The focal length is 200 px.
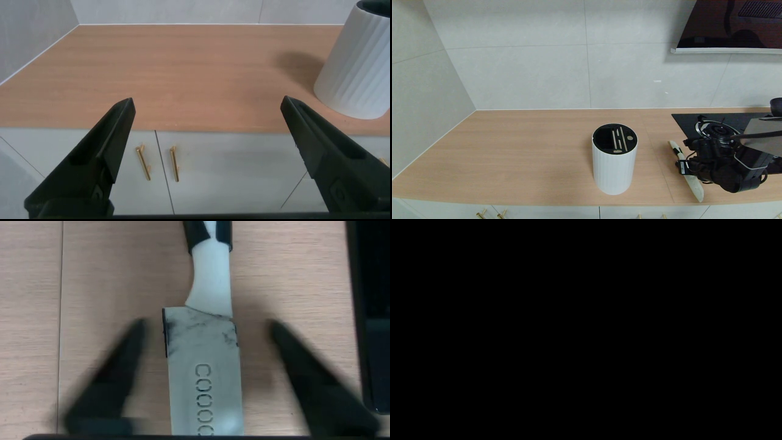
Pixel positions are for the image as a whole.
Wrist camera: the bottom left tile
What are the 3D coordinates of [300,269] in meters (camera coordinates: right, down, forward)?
(0.083, -0.047, 0.153)

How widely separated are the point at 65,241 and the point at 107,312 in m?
0.07

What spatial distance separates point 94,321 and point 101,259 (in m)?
0.05

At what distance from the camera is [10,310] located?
0.476 feet

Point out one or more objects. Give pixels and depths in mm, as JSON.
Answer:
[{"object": "blade", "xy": [204, 361], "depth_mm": 122}]

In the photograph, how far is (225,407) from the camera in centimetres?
11.8

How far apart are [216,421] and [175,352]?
1.90 inches

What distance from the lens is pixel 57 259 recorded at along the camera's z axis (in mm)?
152

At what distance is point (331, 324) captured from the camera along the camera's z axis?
148mm

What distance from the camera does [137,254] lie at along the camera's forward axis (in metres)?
0.15

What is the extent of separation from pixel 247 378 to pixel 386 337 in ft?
0.34

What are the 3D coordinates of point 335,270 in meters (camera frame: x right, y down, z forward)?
(0.109, -0.046, 0.151)

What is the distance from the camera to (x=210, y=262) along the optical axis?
133 mm

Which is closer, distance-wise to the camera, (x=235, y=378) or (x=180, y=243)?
(x=235, y=378)

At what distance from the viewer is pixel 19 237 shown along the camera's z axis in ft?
0.51

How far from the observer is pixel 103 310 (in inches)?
5.76
